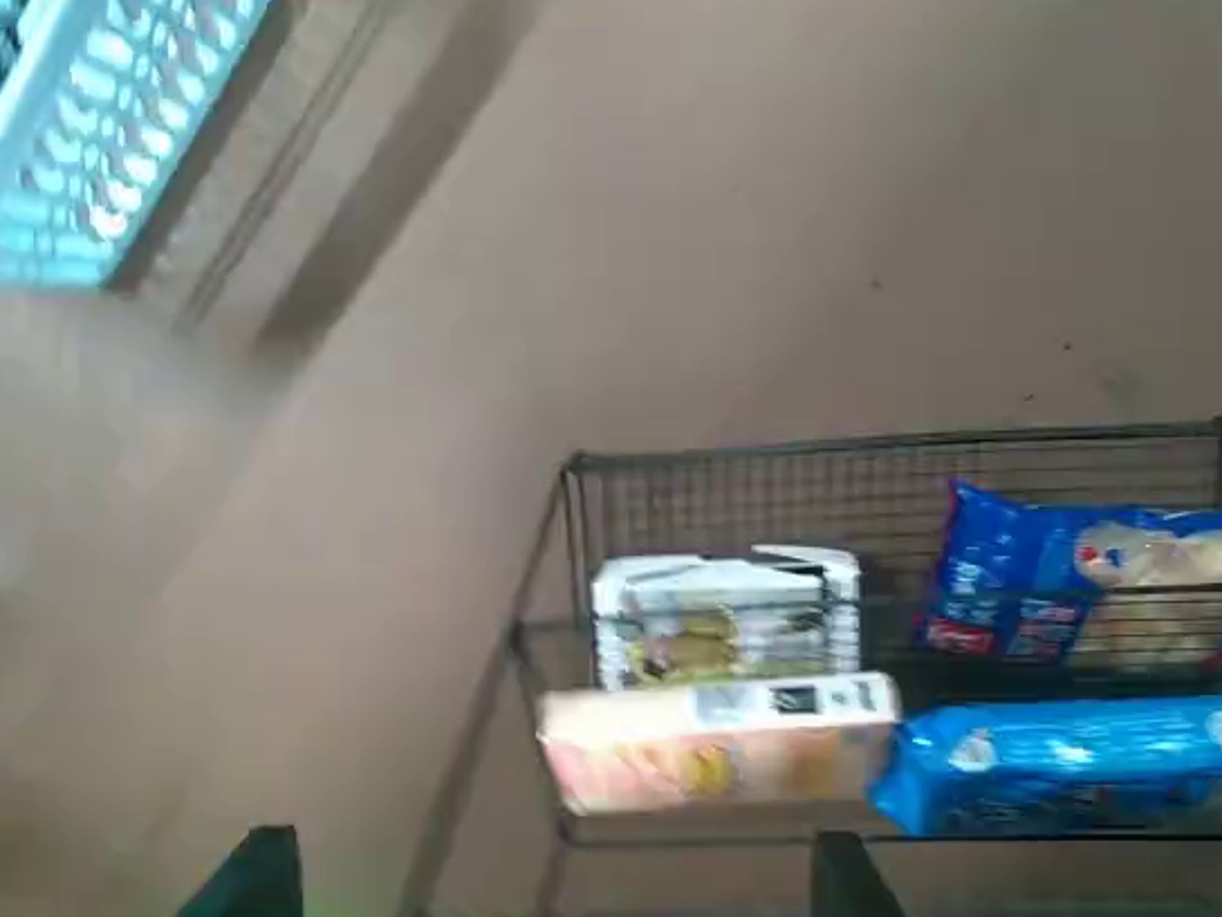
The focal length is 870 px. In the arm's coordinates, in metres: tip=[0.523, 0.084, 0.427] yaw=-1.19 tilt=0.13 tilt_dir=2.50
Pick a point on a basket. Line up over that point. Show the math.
Basket: at (48, 108)
Going straight down, the gripper lands at: (670, 500)
Gap right in the image: about -0.279 m
Gap up in the image: about 0.205 m
Image right, in the arm's axes = (cos(yaw), sin(yaw)) = (cos(-1.19), sin(-1.19)) = (0.372, -0.928)
Image up, in the arm's axes = (-sin(yaw), cos(yaw)) = (0.928, 0.372)
Move = gap right * image right + gap up * image up = -0.279 * (0.372, -0.928) + 0.205 * (0.928, 0.372) = (0.086, 0.335) m
Target = tip + move = (0.523, 0.084) + (0.086, 0.335) = (0.609, 0.419) m
Length of the move = sqrt(0.086^2 + 0.335^2) = 0.346 m
Lined up before the move (within 0.02 m)? 0.346 >= 0.02, so no
